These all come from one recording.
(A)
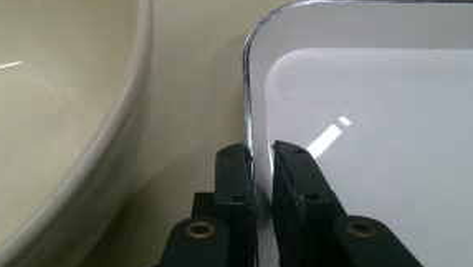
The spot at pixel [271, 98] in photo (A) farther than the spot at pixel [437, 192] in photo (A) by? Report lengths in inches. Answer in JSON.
{"value_in": 0.8}
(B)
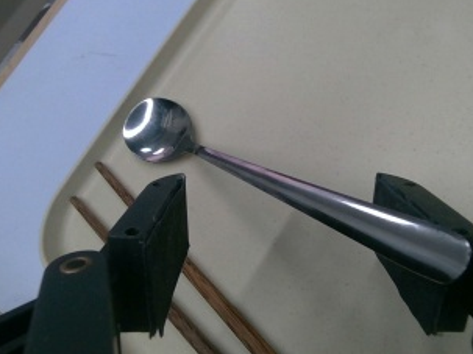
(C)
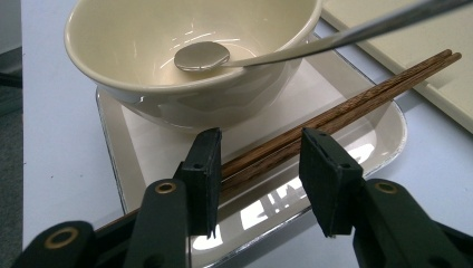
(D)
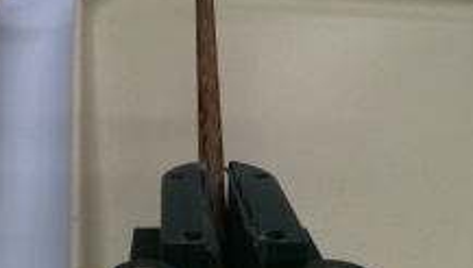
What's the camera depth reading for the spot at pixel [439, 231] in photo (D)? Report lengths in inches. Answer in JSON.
{"value_in": 6.5}
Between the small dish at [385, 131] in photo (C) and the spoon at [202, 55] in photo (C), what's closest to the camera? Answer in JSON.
{"value": "small dish"}
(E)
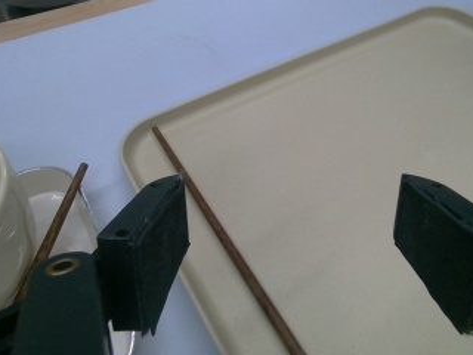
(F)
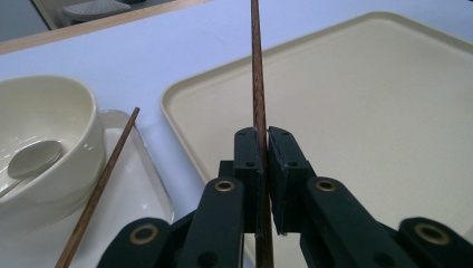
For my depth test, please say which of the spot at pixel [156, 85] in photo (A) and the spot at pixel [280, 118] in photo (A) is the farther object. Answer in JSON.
{"value": "spot at pixel [156, 85] in photo (A)"}
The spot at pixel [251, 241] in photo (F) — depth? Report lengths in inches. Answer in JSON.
{"value_in": 6.6}
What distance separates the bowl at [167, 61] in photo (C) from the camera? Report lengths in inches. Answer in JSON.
{"value_in": 6.5}
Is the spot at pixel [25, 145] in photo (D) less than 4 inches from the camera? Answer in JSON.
{"value": false}
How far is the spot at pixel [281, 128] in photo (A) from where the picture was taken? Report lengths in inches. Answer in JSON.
{"value_in": 4.6}
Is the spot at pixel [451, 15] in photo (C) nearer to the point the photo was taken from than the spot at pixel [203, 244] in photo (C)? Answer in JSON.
{"value": false}
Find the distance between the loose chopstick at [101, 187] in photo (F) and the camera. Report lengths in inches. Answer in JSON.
{"value_in": 6.8}
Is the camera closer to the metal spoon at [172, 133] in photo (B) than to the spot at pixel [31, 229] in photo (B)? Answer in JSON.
{"value": true}
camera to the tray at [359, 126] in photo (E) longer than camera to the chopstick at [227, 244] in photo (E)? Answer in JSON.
{"value": true}
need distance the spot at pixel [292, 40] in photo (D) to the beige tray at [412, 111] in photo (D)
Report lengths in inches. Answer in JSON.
{"value_in": 2.3}
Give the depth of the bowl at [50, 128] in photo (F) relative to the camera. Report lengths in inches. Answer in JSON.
{"value_in": 8.1}
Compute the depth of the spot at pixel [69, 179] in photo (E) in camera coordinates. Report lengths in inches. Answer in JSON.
{"value_in": 8.3}
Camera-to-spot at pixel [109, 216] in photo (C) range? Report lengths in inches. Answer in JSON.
{"value_in": 5.2}
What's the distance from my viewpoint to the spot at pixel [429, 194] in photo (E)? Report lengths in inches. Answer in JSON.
{"value_in": 3.3}
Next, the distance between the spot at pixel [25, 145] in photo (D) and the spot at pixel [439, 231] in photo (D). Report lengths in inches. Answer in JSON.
{"value_in": 5.5}
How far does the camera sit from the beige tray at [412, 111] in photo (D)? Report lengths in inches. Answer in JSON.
{"value_in": 8.1}
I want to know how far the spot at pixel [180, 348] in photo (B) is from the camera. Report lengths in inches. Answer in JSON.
{"value_in": 5.5}
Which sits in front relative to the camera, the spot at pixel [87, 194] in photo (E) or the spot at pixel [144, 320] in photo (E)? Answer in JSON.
{"value": "spot at pixel [144, 320] in photo (E)"}
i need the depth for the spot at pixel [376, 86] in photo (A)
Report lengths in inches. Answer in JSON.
{"value_in": 5.1}
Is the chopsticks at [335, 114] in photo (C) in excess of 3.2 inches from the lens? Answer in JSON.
{"value": true}
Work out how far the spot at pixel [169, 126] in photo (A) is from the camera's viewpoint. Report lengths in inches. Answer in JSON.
{"value_in": 5.2}
